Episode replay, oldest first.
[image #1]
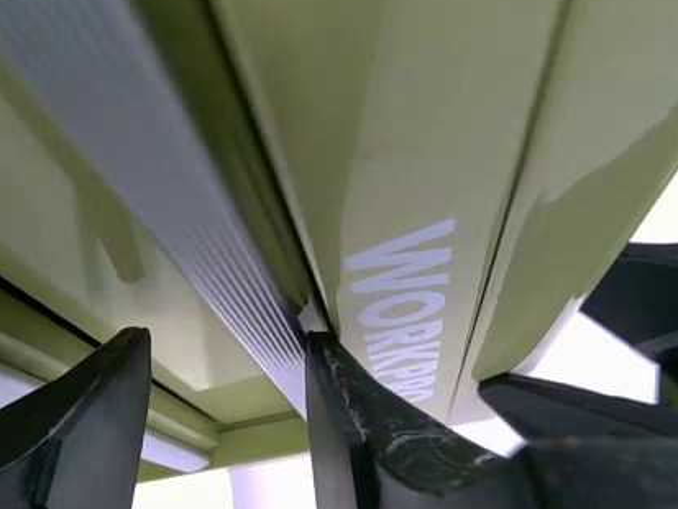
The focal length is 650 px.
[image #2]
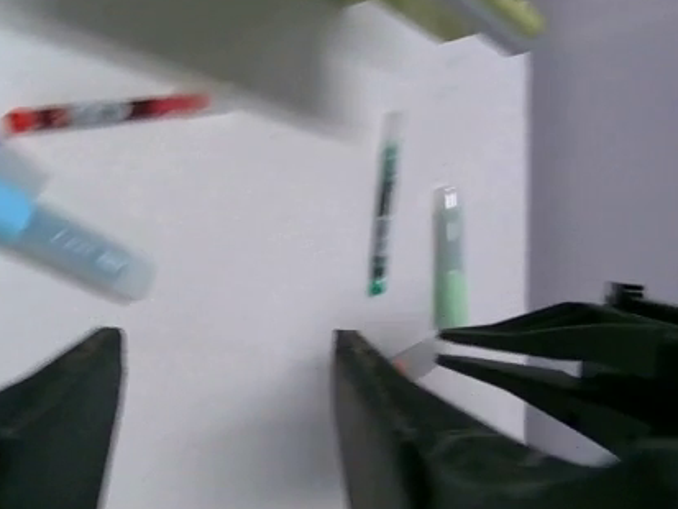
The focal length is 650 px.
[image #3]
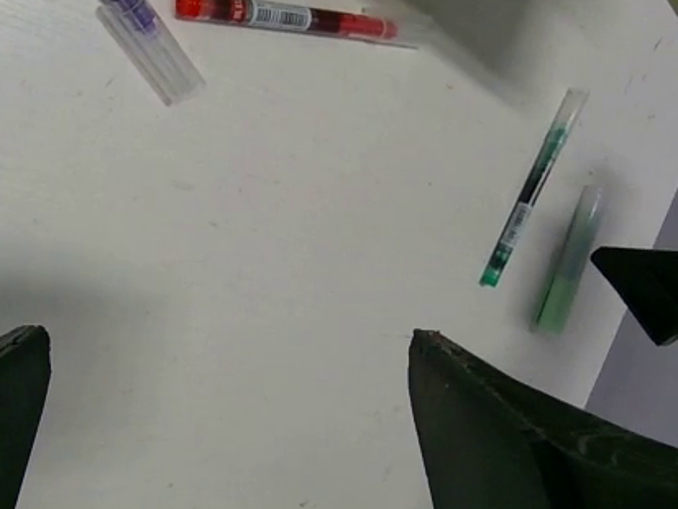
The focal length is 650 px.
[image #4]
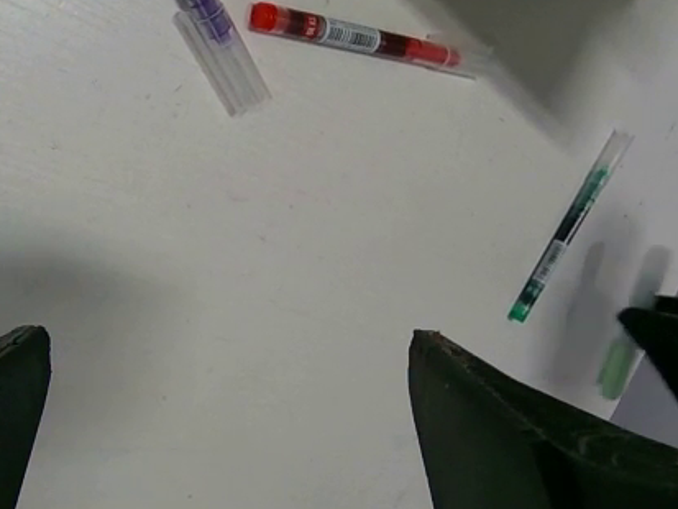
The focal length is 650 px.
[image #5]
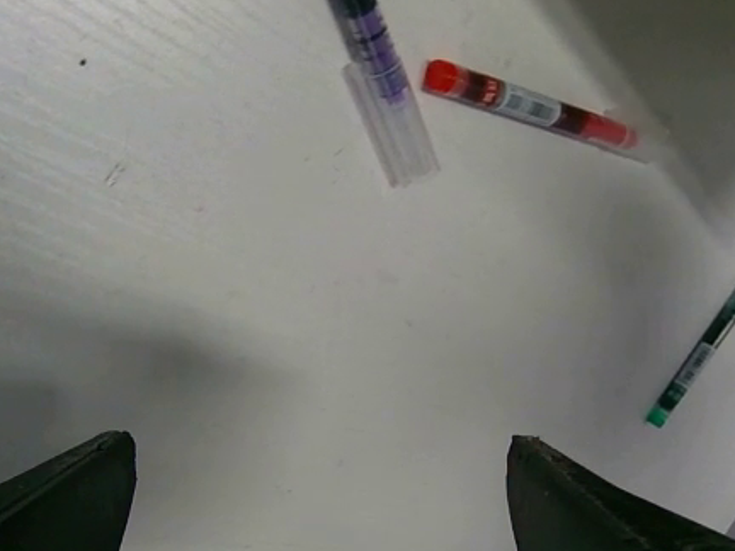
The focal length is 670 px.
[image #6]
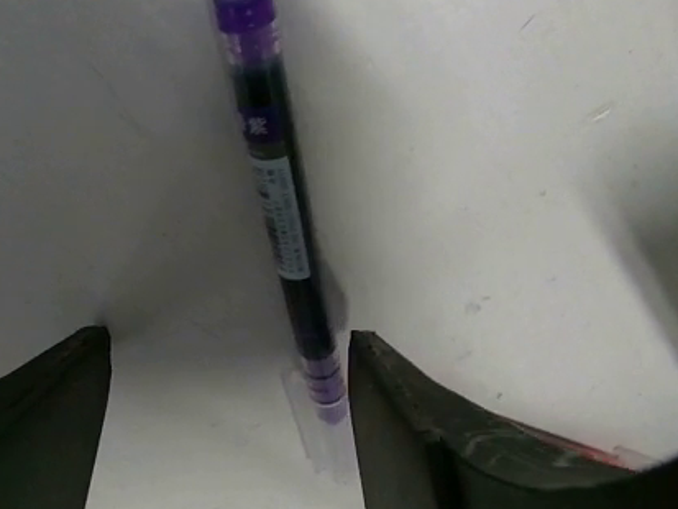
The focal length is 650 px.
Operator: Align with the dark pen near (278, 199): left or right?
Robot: Right
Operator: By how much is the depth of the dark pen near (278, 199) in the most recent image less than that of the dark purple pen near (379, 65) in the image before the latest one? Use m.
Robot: 0.068 metres
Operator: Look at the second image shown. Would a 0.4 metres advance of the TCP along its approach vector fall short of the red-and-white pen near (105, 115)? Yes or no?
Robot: No
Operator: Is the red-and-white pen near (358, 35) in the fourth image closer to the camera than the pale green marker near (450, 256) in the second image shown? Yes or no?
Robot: Yes
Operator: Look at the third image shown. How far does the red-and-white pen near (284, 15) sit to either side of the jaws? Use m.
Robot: 0.018 metres to the right
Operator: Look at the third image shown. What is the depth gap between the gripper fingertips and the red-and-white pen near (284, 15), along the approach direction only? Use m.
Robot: ~0.155 metres
